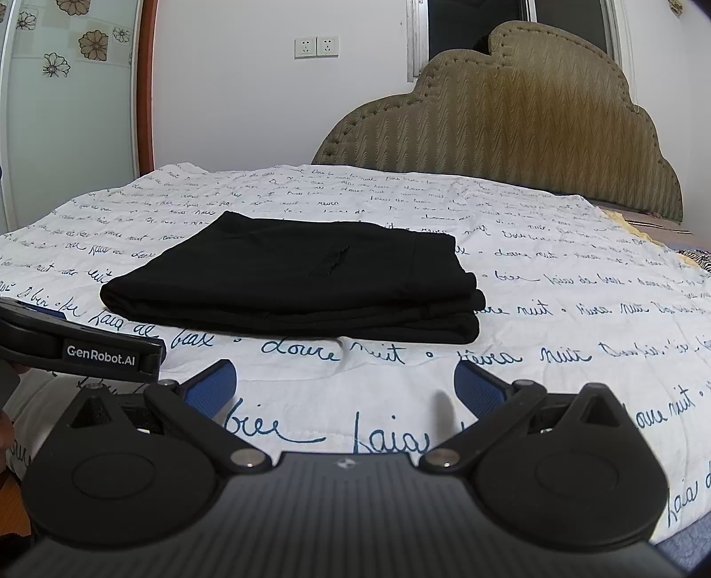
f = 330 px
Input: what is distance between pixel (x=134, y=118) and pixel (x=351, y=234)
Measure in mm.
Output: The straight-line distance between pixel (x=134, y=118) and pixel (x=351, y=234) is 1497 mm.
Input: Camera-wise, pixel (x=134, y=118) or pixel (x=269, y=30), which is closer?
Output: In the comparison between pixel (x=134, y=118) and pixel (x=269, y=30), the closer to the camera is pixel (x=269, y=30).
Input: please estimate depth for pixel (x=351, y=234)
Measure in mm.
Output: Looking through the camera, pixel (x=351, y=234) is about 334 mm away.
